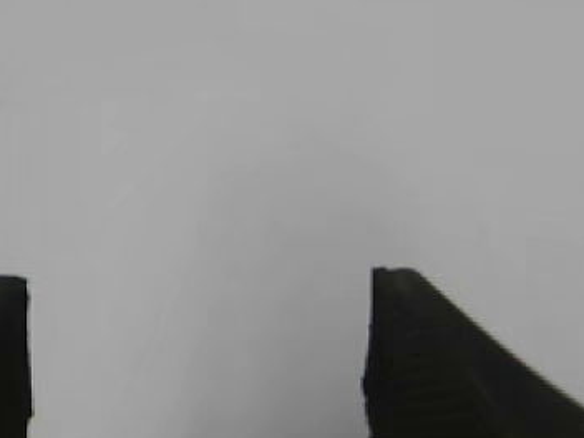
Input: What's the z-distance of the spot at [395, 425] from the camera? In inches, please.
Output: Approximately 4.4in.
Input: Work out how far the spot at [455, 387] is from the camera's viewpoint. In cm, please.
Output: The camera is 9.0cm from the spot at [455, 387].
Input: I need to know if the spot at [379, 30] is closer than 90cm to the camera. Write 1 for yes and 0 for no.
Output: 1
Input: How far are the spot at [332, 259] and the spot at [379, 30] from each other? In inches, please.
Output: approx 6.1in
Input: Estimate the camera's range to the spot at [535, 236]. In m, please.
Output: Its depth is about 0.414m.
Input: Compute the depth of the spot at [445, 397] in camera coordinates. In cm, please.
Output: Close to 9.2cm.
